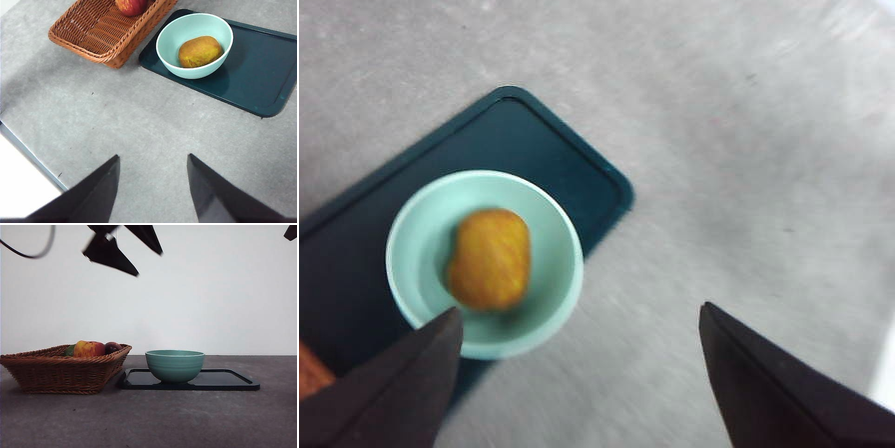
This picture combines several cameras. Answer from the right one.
What's the horizontal offset of the teal bowl at (416, 231) from the tool tip in this view? Use cm.
11.3 left
Suppose you drive the end effector forward by 10 cm. Would you still come up short of the teal bowl at (416, 231)?
yes
From the tips of the fingers, how far is it to the plate at (553, 303)? Use cm. Leave out the unit.
18.5
How far left or right should I steer the arm to line up with the yellow-brown fruit at (488, 257)? Use cm.
6.4 left
